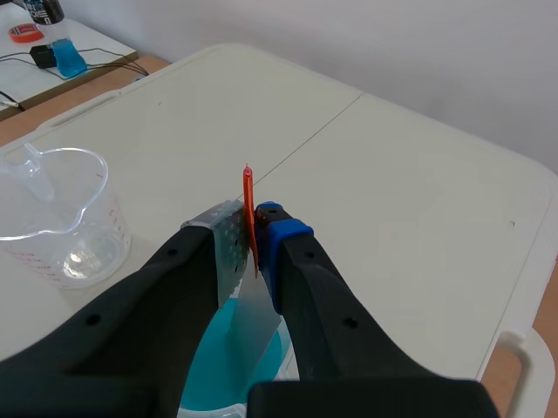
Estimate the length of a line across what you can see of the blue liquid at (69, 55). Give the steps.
Real size ≈ 5.9 cm
Opposite edges: (56, 63), (77, 52)
Size in pixels = √((77 − 56)² + (63 − 52)²) = 24 px
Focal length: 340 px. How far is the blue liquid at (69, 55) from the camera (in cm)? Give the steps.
Depth = focal length × real size / size in pixels = 340 × 5.9 / 24 = 83.6 cm
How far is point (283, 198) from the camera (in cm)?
35.3
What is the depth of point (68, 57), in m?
0.867
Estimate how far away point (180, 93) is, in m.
0.472
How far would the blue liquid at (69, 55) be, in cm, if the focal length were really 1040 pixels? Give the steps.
Depth = focal length × real size / size in pixels = 1040 × 5.9 / 24 = 255.7 cm
